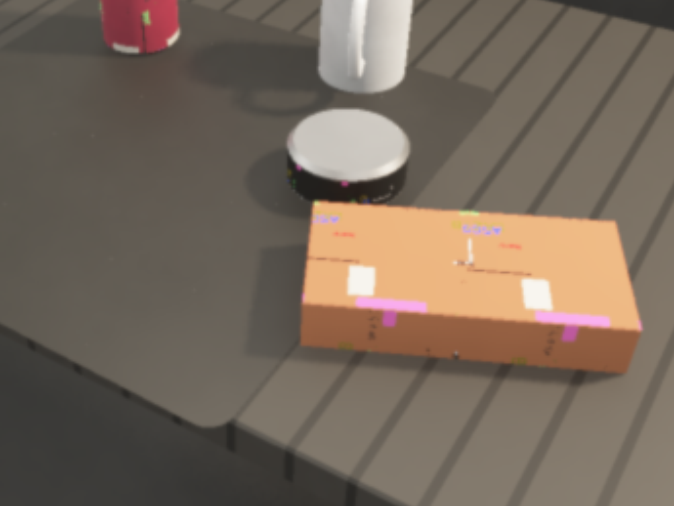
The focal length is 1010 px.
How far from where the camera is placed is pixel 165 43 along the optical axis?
0.854 metres

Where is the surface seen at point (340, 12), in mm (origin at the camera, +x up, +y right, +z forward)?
(185, 2, 783)

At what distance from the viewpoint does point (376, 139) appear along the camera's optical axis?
71.2 cm

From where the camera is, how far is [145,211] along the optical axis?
69.5 centimetres

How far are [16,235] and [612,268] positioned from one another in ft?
1.255

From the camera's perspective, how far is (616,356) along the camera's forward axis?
0.597 m

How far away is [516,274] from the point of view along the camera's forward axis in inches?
24.06

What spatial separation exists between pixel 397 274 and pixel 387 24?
26.2 cm

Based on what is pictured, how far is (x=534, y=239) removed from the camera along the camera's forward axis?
0.636 metres

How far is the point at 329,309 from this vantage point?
0.585 m

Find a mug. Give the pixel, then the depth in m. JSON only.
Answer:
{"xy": [366, 6], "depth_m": 0.773}

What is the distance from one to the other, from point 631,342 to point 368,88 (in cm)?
32.6

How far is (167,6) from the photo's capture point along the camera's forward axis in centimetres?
83.6

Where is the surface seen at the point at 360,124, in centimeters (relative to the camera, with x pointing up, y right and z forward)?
(9.2, 1.6, 72.6)

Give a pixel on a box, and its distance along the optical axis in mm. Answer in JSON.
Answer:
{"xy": [469, 288], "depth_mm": 600}
